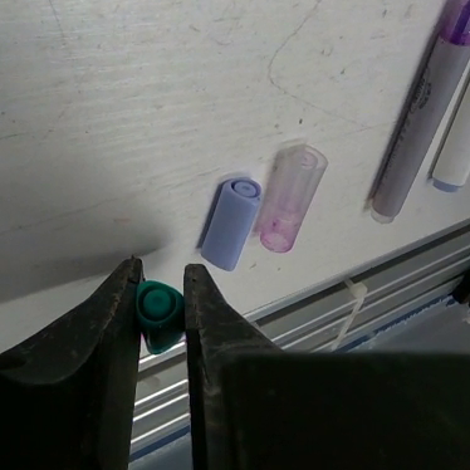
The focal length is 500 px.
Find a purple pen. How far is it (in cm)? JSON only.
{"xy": [430, 101], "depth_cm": 16.0}
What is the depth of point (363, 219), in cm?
21.5
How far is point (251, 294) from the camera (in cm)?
21.3
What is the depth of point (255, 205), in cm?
14.9
